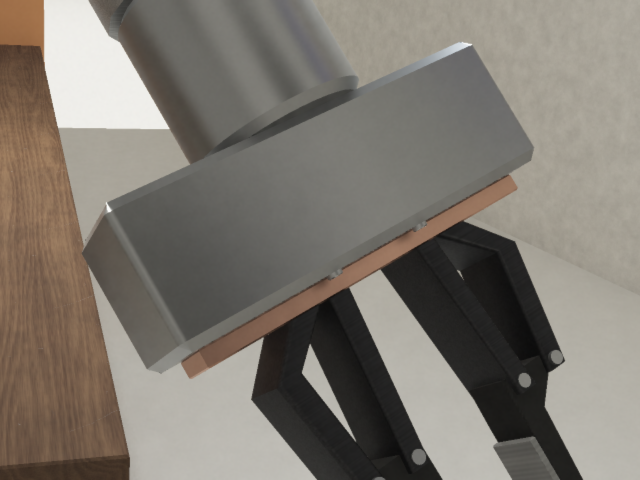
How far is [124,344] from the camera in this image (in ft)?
9.725

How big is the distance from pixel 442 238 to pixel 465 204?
0.016 m

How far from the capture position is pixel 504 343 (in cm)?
29.5

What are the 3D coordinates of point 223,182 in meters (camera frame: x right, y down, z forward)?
(-0.027, -0.016, 0.266)

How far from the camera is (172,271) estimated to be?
0.830ft

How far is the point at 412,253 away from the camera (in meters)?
0.296

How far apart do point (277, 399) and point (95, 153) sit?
4938mm

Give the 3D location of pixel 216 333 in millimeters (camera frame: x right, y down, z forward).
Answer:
(-28, 25, 255)

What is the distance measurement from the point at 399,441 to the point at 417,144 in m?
0.091

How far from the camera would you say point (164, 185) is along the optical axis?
0.851ft

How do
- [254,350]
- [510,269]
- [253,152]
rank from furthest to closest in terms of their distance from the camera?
[254,350] → [510,269] → [253,152]

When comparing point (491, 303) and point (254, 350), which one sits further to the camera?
point (254, 350)

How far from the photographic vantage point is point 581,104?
389.9 cm

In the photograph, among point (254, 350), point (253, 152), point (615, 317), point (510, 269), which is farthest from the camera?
point (615, 317)

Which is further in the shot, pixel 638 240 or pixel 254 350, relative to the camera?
pixel 638 240

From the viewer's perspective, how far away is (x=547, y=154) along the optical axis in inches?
160.95

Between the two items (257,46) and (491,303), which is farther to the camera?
(491,303)

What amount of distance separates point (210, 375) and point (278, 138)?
2.600 meters

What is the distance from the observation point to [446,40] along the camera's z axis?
14.966 feet

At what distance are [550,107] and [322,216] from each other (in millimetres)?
3934

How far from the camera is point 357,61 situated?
17.063 feet

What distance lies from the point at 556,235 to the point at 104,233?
156.90 inches

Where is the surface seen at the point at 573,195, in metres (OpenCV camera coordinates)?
(1.064, -0.187, 3.989)
